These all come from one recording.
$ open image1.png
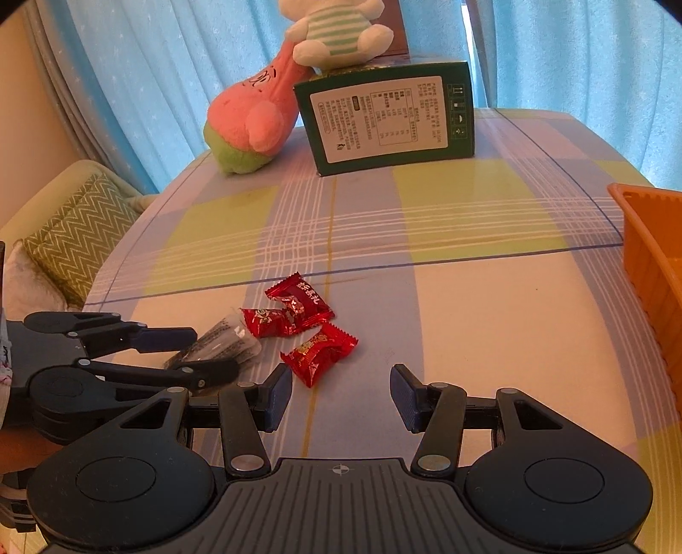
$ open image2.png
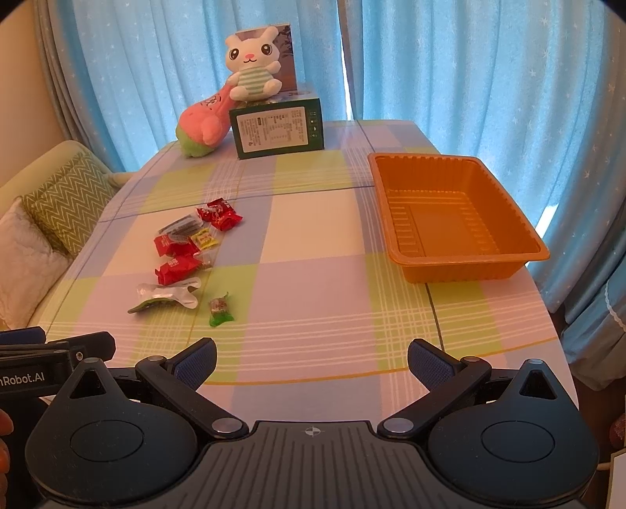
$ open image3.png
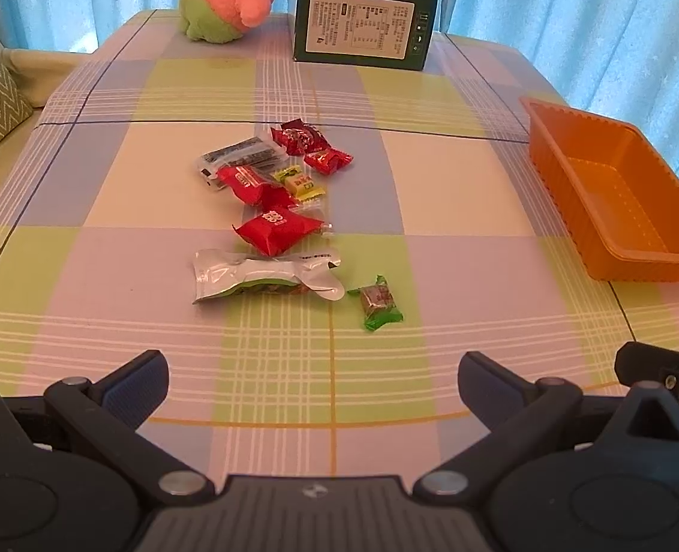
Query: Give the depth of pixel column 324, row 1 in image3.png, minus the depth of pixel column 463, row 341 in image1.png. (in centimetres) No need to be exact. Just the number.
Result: 34
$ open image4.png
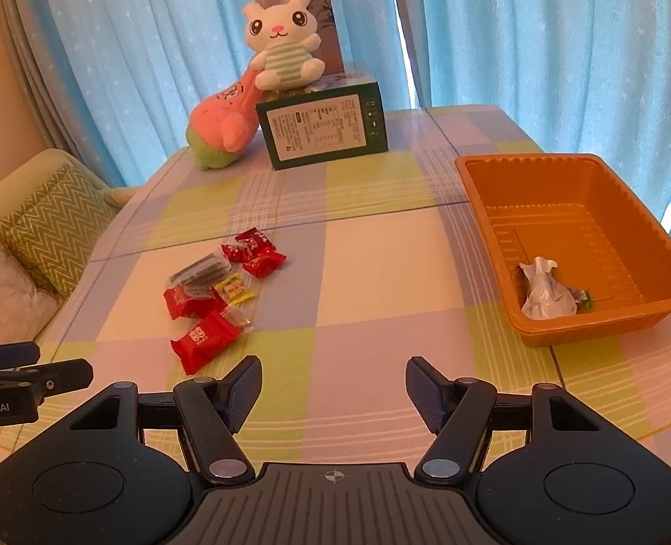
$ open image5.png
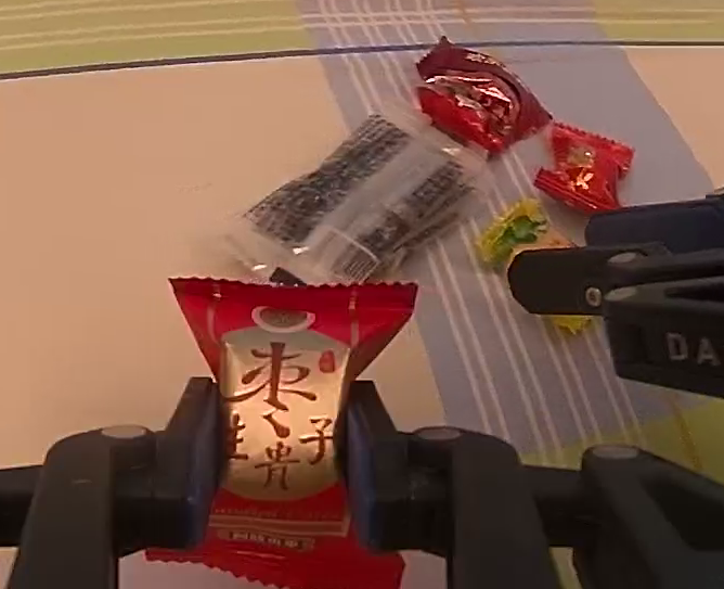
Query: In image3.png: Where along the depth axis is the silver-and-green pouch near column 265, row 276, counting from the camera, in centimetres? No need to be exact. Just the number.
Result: 32
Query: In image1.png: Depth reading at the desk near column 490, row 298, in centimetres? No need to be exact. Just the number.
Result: 22
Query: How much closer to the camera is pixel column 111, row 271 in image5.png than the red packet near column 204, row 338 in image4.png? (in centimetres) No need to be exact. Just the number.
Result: 10
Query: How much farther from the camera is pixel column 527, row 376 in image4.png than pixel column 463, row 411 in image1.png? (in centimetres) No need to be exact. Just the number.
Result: 19
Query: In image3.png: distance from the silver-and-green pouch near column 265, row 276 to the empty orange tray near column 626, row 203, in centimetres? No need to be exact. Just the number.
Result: 48
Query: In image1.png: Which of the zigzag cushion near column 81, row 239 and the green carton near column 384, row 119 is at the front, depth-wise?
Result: green carton
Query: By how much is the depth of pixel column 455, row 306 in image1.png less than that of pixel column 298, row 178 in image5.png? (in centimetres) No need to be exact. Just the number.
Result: 5
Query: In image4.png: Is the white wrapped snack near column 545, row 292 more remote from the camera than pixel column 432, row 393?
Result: Yes
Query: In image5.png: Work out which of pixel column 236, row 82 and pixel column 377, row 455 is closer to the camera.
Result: pixel column 377, row 455
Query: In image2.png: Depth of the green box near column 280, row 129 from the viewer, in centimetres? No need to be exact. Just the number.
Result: 60
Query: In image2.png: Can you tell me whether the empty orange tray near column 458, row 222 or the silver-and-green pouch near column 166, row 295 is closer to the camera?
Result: silver-and-green pouch
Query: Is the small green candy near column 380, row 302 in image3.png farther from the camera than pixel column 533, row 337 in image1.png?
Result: Yes
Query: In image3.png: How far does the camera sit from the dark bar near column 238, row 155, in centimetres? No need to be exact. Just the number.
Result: 41
